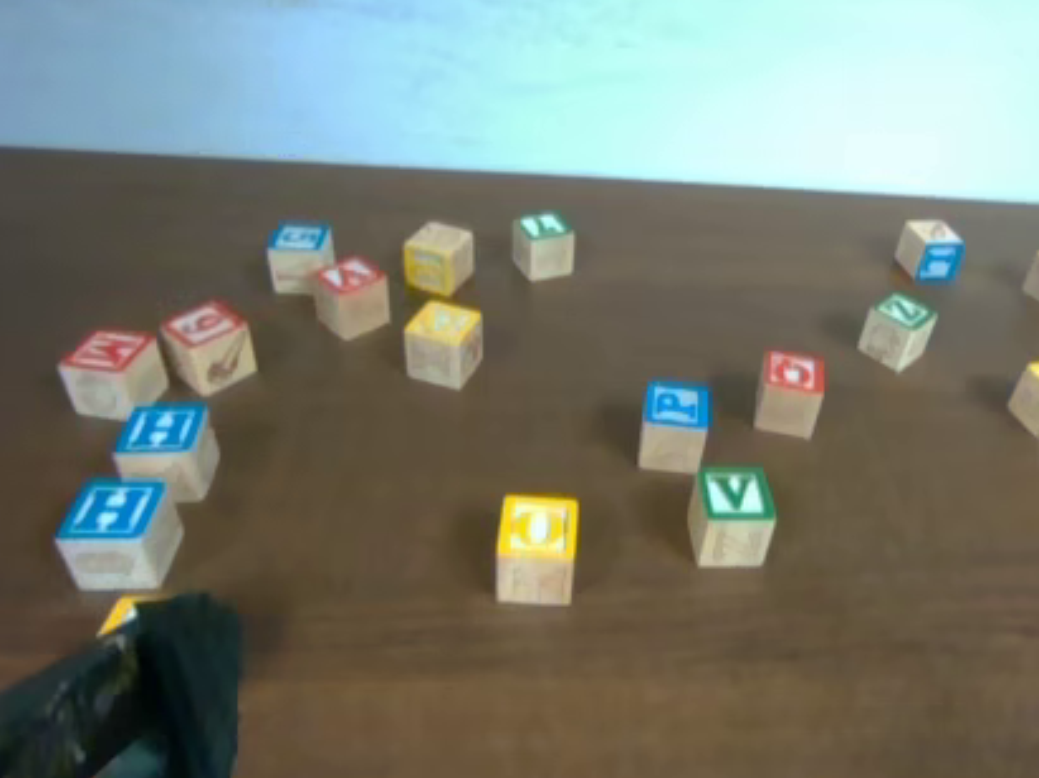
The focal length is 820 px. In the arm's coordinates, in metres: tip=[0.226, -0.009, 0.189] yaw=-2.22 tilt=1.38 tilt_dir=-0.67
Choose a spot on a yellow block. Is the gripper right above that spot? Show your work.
Yellow block: at (537, 534)
Spot straight below the gripper: below the image
Gap right in the image ≈ -0.022 m
Gap up in the image ≈ 0.161 m
Image right, in the arm's axes = (cos(yaw), sin(yaw)) = (cos(-2.22), sin(-2.22)) = (-0.605, -0.797)
Image up, in the arm's axes = (-sin(yaw), cos(yaw)) = (0.797, -0.605)
Move = gap right × image right + gap up × image up = -0.022 × (-0.605, -0.797) + 0.161 × (0.797, -0.605) = (0.142, -0.080) m
New position = tip + move = (0.226, -0.009) + (0.142, -0.080) = (0.368, -0.089) m
Distance to move = √(0.142² + (-0.080)²) = 0.163 m
Lined up (within 0.02 m)? 0.163 ≥ 0.02, so no
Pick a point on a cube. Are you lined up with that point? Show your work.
Cube: at (729, 506)
Spot straight below the gripper: below the image
Gap right in the image ≈ 0.057 m
Gap up in the image ≈ 0.184 m
Image right, in the arm's axes = (cos(yaw), sin(yaw)) = (cos(-2.22), sin(-2.22)) = (-0.605, -0.797)
Image up, in the arm's axes = (-sin(yaw), cos(yaw)) = (0.797, -0.605)
Move = gap right × image right + gap up × image up = 0.057 × (-0.605, -0.797) + 0.184 × (0.797, -0.605) = (0.112, -0.157) m
New position = tip + move = (0.226, -0.009) + (0.112, -0.157) = (0.338, -0.166) m
Distance to move = √(0.112² + (-0.157)²) = 0.193 m
Lined up (within 0.02 m)? 0.193 ≥ 0.02, so no
